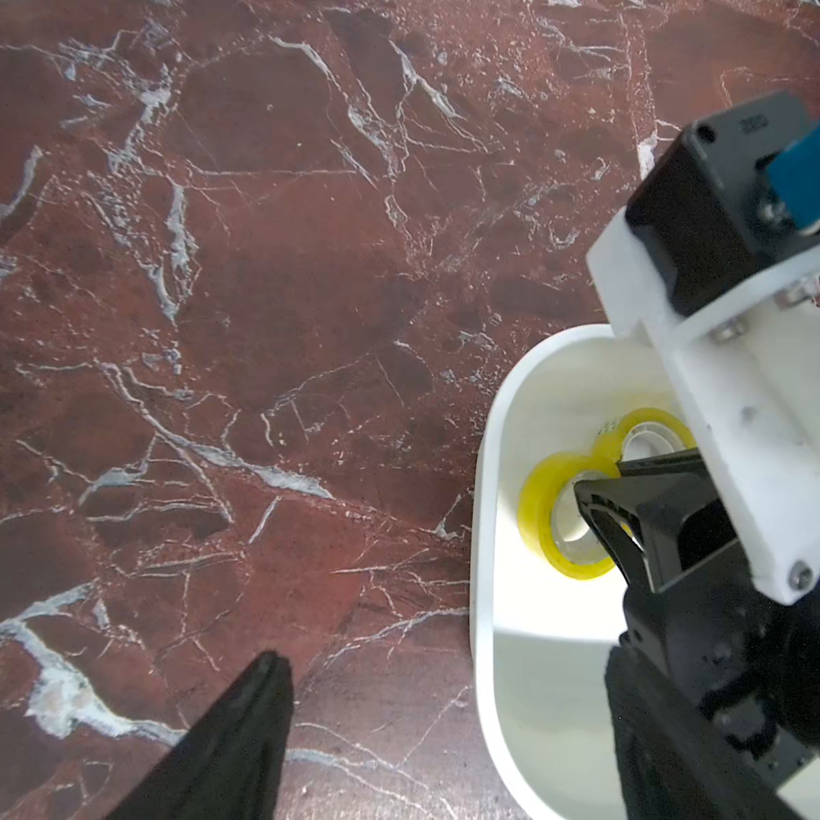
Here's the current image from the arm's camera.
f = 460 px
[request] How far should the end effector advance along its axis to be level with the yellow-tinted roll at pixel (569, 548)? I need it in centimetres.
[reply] about 9.5 cm
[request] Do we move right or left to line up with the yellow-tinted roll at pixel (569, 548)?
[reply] right
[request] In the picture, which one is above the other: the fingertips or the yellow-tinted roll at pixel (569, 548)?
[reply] the yellow-tinted roll at pixel (569, 548)
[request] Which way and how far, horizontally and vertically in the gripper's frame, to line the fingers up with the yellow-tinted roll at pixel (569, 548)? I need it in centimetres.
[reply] right by 5.5 cm, down by 5.7 cm
